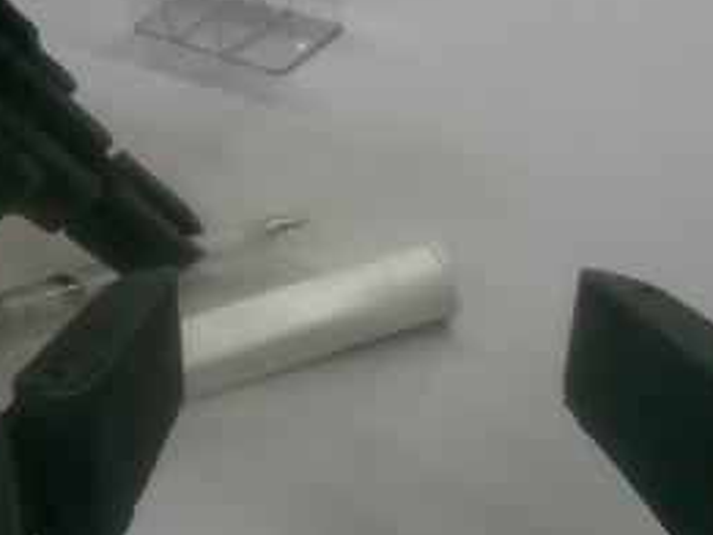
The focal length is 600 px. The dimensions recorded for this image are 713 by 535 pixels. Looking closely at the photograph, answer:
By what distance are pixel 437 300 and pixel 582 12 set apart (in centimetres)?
22.8

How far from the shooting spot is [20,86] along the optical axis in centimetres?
17.6

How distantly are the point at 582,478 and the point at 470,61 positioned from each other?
21.3 centimetres

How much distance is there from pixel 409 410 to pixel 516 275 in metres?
0.07

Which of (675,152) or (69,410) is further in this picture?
(675,152)

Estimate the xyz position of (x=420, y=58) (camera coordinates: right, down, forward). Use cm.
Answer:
(3.3, -10.8, 31.2)

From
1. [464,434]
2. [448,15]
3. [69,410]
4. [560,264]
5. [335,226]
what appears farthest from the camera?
[448,15]

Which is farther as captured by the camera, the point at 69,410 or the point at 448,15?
the point at 448,15

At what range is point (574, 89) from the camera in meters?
0.28

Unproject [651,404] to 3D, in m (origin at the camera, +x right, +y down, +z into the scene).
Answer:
(0.038, 0.018, 0.080)

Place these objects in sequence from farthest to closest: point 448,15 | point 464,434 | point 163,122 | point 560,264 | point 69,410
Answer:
1. point 448,15
2. point 163,122
3. point 560,264
4. point 464,434
5. point 69,410

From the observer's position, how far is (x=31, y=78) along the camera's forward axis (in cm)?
17.8

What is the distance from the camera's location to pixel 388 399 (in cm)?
18.5

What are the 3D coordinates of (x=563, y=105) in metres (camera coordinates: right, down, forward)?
(0.093, -0.073, 0.275)

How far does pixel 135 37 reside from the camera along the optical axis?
1.164ft

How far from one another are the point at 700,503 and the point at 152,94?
1.005 ft

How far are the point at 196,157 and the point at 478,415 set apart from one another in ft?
0.56

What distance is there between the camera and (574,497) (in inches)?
6.39

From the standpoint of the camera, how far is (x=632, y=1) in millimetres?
332

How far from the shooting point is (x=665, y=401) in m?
0.08

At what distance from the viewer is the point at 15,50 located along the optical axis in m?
0.18

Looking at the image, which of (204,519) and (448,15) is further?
(448,15)

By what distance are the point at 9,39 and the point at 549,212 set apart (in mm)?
196
